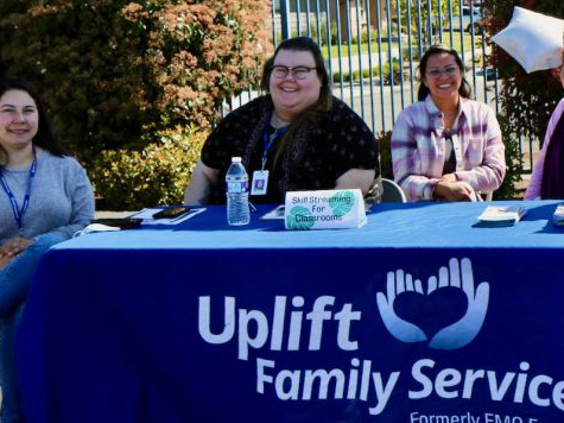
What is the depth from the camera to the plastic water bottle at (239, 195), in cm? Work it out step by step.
Edges: (236, 156), (238, 226)
Physical size across the view ≈ 28.3 cm
Size in pixels = √((238 − 236)² + (226 − 156)²) = 70 px
Focal length ≈ 970 px
Distance from the camera = focal length × physical size ÷ size in pixels = 970 × 28.3 ÷ 70 = 392.2 cm
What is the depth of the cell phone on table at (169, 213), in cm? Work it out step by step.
Edges: (153, 213), (189, 211)
Physical size across the view ≈ 15.4 cm
Size in pixels = √((189 − 153)² + (213 − 211)²) = 36 px
Distance from the camera = focal length × physical size ÷ size in pixels = 970 × 15.4 ÷ 36 = 414.9 cm
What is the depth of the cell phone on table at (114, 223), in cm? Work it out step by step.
Edges: (92, 223), (143, 220)
Physical size across the view ≈ 20.9 cm
Size in pixels = √((143 − 92)² + (223 − 220)²) = 51 px
Distance from the camera = focal length × physical size ÷ size in pixels = 970 × 20.9 ÷ 51 = 397.5 cm
